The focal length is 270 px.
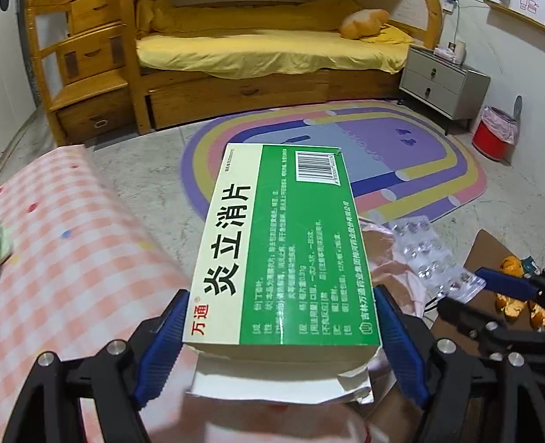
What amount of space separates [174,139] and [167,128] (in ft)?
0.417

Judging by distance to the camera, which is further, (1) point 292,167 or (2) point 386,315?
(1) point 292,167

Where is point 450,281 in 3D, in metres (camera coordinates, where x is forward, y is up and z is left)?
(0.166, -0.044, -0.132)

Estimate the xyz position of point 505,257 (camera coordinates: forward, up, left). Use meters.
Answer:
(0.352, -0.065, -0.424)

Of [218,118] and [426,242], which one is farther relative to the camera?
[218,118]

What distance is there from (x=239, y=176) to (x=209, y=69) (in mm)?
1104

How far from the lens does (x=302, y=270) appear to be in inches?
4.26

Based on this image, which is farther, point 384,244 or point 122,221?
point 384,244

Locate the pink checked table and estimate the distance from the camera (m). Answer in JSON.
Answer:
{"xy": [62, 262], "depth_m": 0.169}

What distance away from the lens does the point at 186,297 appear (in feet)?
0.341

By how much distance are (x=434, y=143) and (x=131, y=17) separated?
5.137ft

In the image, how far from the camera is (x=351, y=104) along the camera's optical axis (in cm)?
143.7

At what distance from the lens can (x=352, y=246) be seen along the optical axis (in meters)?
0.119

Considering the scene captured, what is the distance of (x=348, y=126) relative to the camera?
122.7 cm

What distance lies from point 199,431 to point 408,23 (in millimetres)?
2435

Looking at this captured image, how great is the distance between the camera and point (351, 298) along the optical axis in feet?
0.328

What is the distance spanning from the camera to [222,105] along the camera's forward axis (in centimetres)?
119.4

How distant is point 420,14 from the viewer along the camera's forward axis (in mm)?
1351
